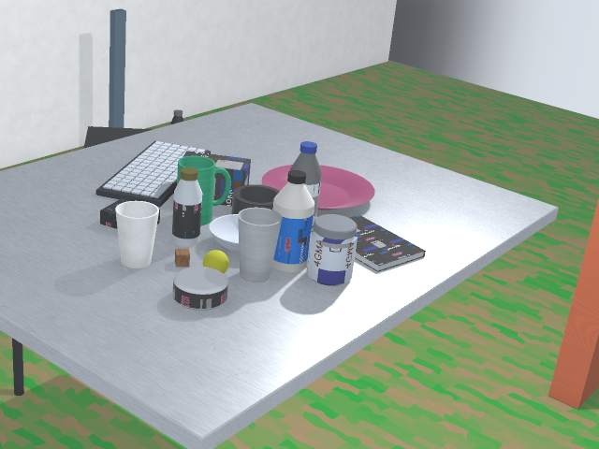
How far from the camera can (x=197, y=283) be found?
1.403m

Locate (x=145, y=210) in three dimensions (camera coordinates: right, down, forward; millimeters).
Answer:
(-254, -24, 1516)

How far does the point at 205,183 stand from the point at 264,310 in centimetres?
32.2

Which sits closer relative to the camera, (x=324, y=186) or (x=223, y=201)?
(x=223, y=201)

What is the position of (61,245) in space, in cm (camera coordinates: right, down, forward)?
(-40.2, 3.6, 154.9)

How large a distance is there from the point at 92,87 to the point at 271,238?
125.55 inches

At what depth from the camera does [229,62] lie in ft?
17.060

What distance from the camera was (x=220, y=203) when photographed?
1.708m

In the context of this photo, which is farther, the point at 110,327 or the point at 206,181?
the point at 206,181

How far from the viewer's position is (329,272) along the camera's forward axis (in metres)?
1.497

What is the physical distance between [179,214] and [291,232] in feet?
0.664

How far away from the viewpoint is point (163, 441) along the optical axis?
2.531 m

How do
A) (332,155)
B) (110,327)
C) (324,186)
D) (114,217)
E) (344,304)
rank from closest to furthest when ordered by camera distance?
1. (110,327)
2. (344,304)
3. (114,217)
4. (324,186)
5. (332,155)

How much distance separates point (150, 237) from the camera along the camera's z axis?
1.484m

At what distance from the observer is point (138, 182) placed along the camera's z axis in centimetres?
178.1

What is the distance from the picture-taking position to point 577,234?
412.1cm

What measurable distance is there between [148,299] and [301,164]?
1.293 ft

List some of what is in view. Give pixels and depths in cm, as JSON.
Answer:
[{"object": "keyboard", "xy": [148, 175], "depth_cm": 182.6}, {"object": "bottle", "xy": [187, 209], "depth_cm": 156.1}]
